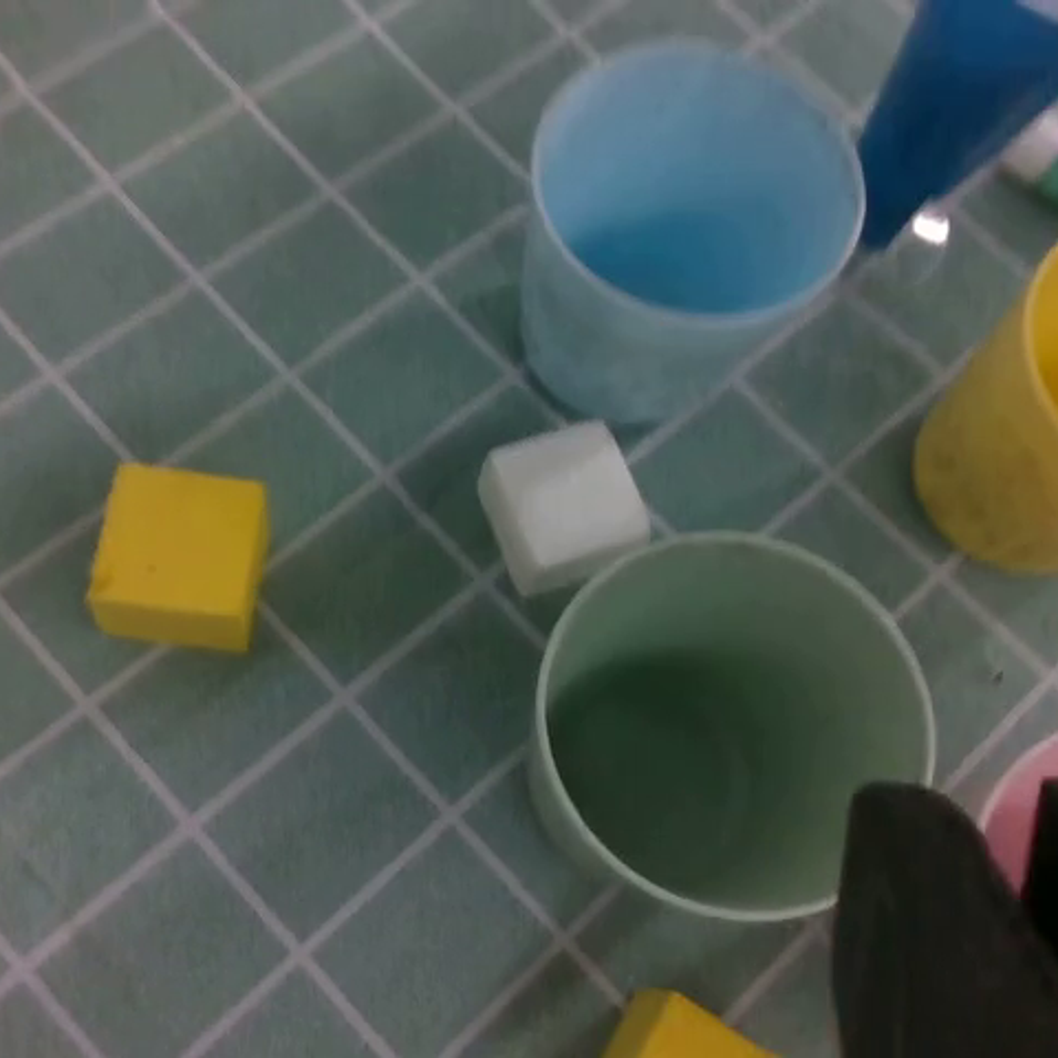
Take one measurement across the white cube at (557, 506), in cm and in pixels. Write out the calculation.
Real size ≈ 3.8 cm
Edges: (494, 532), (631, 478)
Apparent size = √((631 - 494)² + (532 - 478)²) = 147 px
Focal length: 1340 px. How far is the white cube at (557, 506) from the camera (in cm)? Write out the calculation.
Depth = focal length × real size / apparent size = 1340 × 3.8 / 147 = 34.6 cm
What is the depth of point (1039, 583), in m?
0.377
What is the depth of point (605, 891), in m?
0.332
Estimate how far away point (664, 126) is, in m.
0.342
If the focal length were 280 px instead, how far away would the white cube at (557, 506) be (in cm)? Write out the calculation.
Depth = focal length × real size / apparent size = 280 × 3.8 / 147 = 7.2 cm
